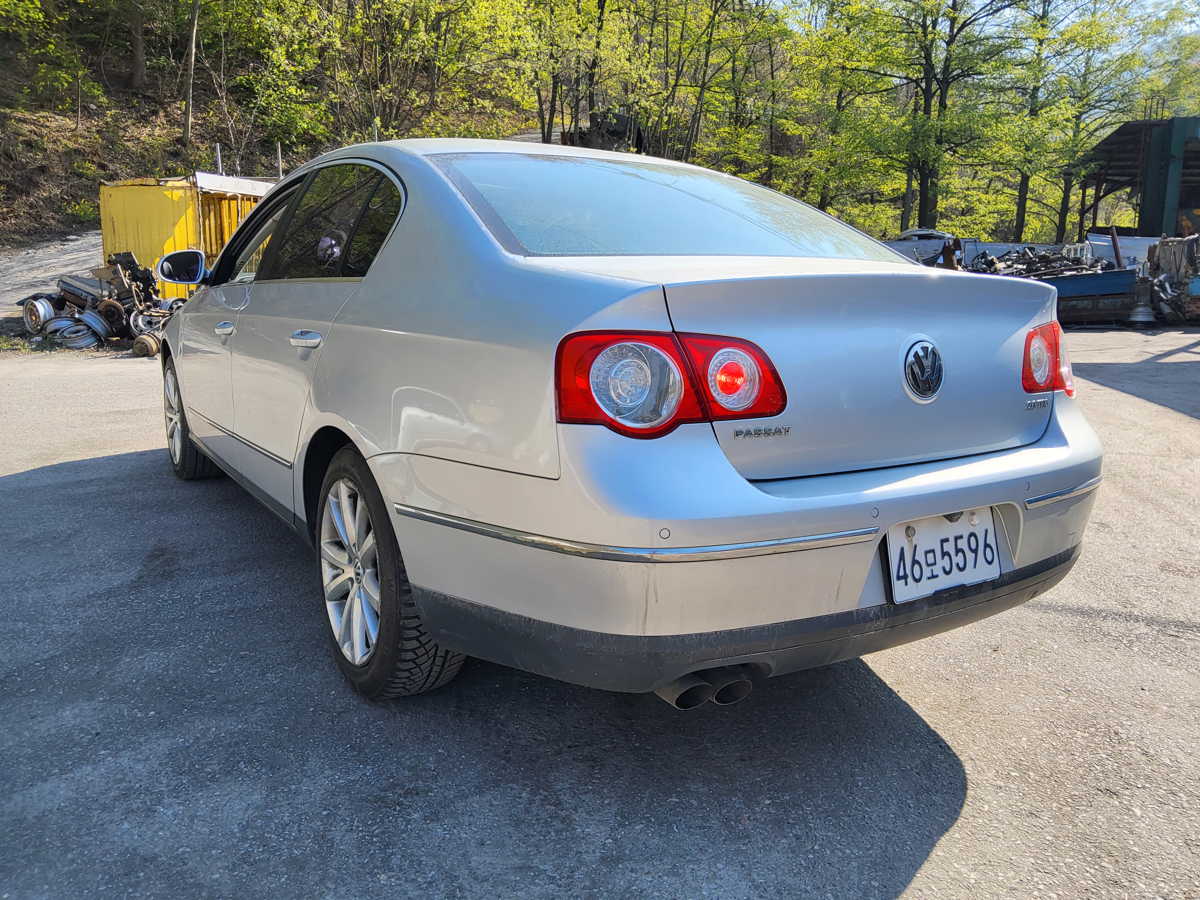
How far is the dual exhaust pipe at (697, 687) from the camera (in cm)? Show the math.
Opposite edges: (655, 694), (751, 682)
True size: about 18.2 cm
Apparent size = sqrt((751 - 655)^2 + (694 - 682)^2) = 97 px
Focal length: about 900 px
Depth = focal length * true size / apparent size = 900 * 18.2 / 97 = 168.9 cm
